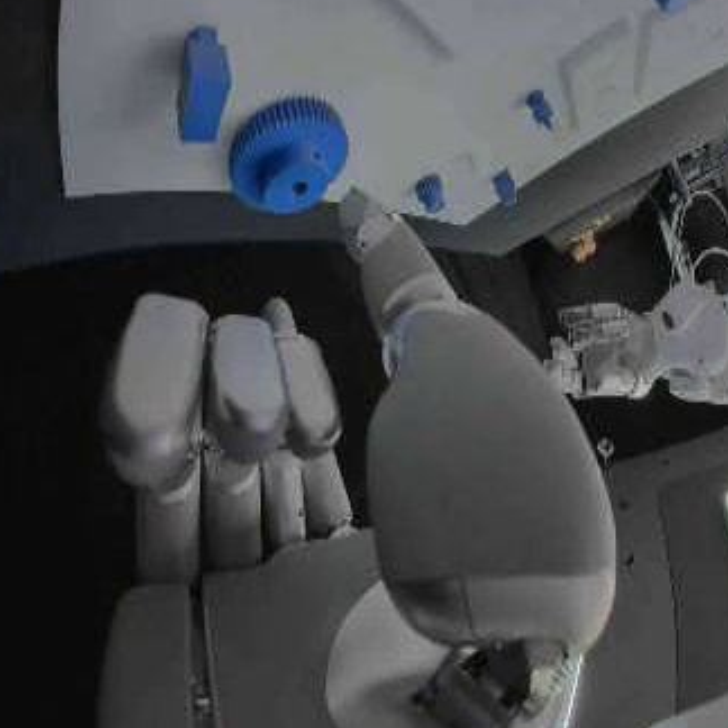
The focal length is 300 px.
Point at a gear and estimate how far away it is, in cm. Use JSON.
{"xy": [290, 156], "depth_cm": 12.3}
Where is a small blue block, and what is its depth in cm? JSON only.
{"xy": [203, 84], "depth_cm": 6.5}
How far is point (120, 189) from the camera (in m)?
0.110
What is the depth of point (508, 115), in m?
0.171
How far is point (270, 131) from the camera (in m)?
0.112
